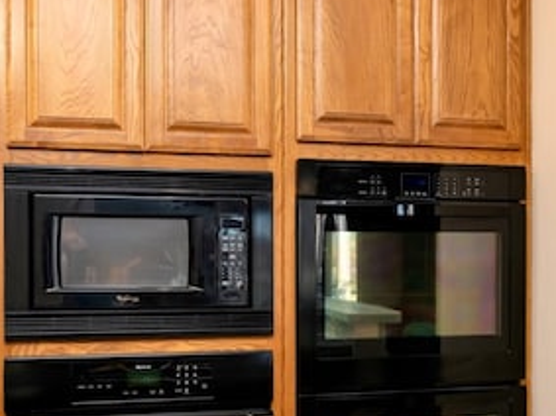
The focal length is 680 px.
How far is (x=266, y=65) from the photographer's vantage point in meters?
2.00

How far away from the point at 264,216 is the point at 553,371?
98 cm

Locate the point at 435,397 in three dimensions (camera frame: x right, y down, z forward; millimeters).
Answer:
(474, 574, 2027)

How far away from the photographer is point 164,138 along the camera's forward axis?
6.33 ft

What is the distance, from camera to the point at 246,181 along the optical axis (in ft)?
6.42

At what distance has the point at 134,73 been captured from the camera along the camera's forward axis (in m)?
1.92

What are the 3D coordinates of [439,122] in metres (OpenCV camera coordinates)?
(0.49, -0.26, 2.11)

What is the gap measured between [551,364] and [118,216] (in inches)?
53.1

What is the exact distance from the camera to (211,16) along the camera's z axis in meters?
1.99

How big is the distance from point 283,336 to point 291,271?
0.19 m

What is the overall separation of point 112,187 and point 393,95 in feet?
2.87

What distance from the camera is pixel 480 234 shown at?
210 cm

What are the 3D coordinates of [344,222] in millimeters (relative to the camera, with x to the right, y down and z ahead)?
(195, 46, 2010)

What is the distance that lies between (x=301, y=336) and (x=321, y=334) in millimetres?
60

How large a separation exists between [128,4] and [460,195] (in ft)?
3.65

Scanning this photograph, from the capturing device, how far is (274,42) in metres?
2.01

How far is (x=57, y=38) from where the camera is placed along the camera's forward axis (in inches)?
74.3

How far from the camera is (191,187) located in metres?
1.93
